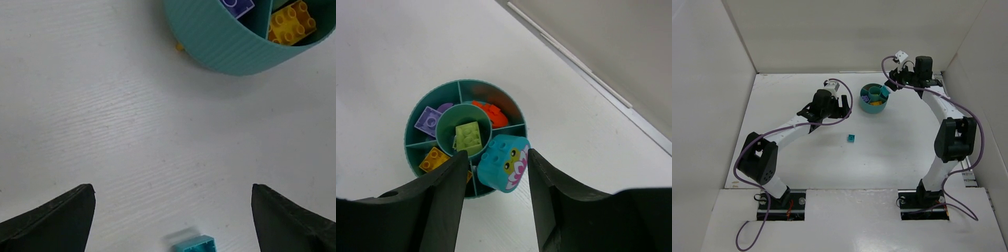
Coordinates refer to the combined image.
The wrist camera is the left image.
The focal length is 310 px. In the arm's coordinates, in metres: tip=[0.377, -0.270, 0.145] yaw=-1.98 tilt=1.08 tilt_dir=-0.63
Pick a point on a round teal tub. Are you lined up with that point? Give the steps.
Round teal tub: at (228, 35)
Where the gripper would land if lowered vertically: (120, 196)
Gap right in the image ≈ 0.061 m
Gap up in the image ≈ 0.117 m
Image right, in the arm's axes = (cos(yaw), sin(yaw)) = (cos(-1.98), sin(-1.98)) = (-0.398, -0.917)
Image up, in the arm's axes = (-sin(yaw), cos(yaw)) = (0.917, -0.398)
Move = gap right × image right + gap up × image up = 0.061 × (-0.398, -0.917) + 0.117 × (0.917, -0.398) = (0.083, -0.103) m
New position = tip + move = (0.377, -0.270) + (0.083, -0.103) = (0.460, -0.373) m
Distance to move = √(0.083² + (-0.103)²) = 0.132 m
Lined up (within 0.02 m)? 0.132 ≥ 0.02, so no
